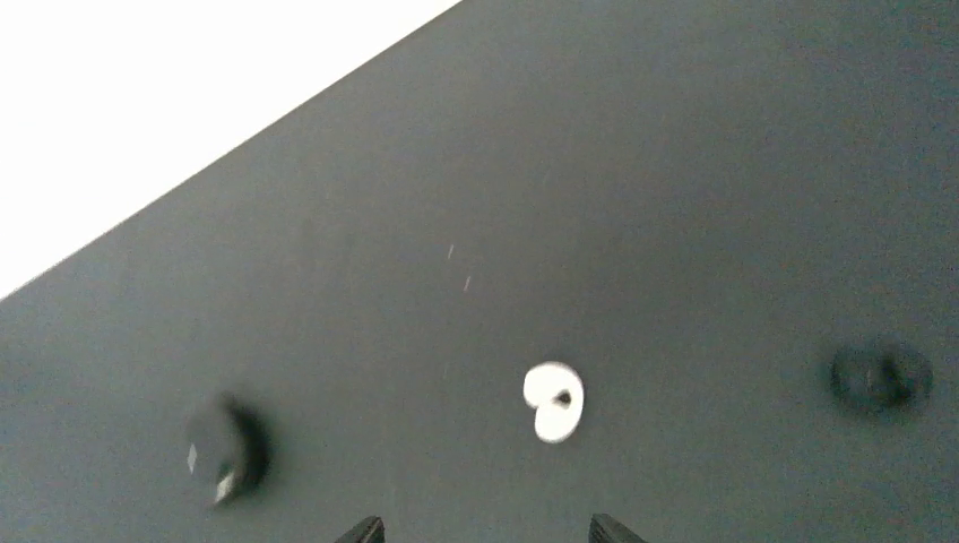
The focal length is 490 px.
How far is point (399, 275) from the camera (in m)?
0.284
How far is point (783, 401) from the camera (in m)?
0.177
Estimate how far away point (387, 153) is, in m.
0.333
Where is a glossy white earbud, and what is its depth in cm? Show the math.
Position in the image: (554, 395)
Edge pixels: (544, 362), (568, 435)
Size in the image = sqrt((568 - 544)^2 + (435 - 362)^2) = 77 px
Physical size: about 3.3 cm
Distance = focal length * physical size / size in the image = 490 * 3.3 / 77 = 21.0 cm
